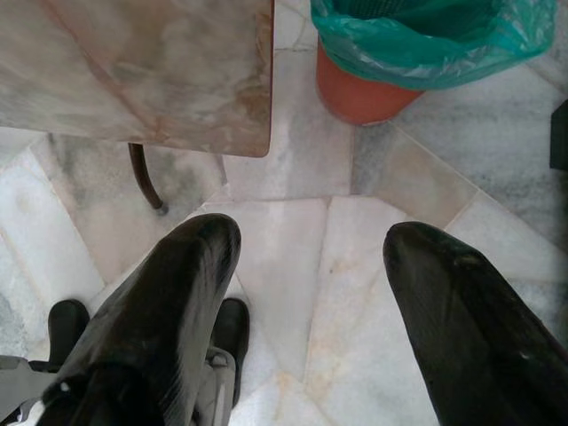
Could you estimate how far point (88, 63) is from the camera?
28.2 cm.
Please determine whether point (190, 89) is closer to the camera than point (175, 159). (yes/no)
Yes.
Okay, point (243, 62) versus point (72, 107): which one's closer to the camera?
Point (243, 62).
Determine whether point (51, 390) is positioned at a distance of less than 3.1 cm from the camera. (yes/no)
No.
What's the distance to point (377, 38) from the camera position?
44.1 cm.
how far point (190, 89) from point (51, 390)
28.0 cm.
In the actual world, point (88, 63) is how far from point (72, 107)?
10.6 cm.
